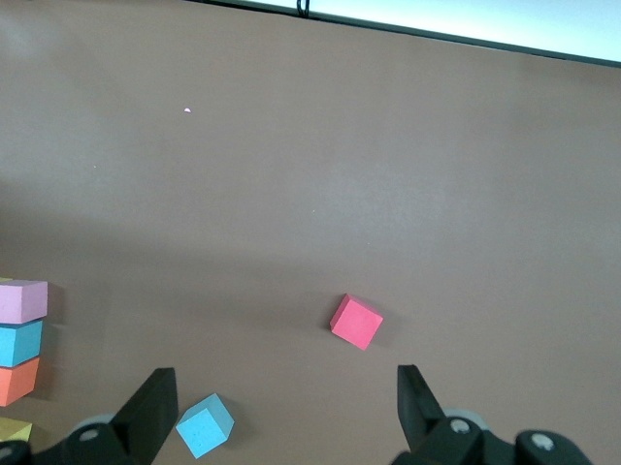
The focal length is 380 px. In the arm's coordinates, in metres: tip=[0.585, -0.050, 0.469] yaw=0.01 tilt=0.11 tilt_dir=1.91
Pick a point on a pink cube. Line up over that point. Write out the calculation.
Pink cube: at (356, 322)
Spot straight below the gripper: (314, 266)
Offset right in the image ≈ 0.065 m
Offset up in the image ≈ -0.081 m
Image right, in the arm's axes = (cos(yaw), sin(yaw)) = (cos(0.01), sin(0.01)) = (1.000, 0.010)
Image up, in the arm's axes = (-sin(yaw), cos(yaw)) = (-0.010, 1.000)
Move = offset right * image right + offset up * image up = 0.065 * (1.000, 0.010) + (-0.081) * (-0.010, 1.000) = (0.066, -0.080) m
Goal = tip + move = (0.585, -0.050) + (0.066, -0.080) = (0.651, -0.130) m
Distance to move = sqrt(0.066^2 + (-0.080)^2) = 0.104 m
Lined up before the move (within 0.02 m)? 0.104 >= 0.02, so no
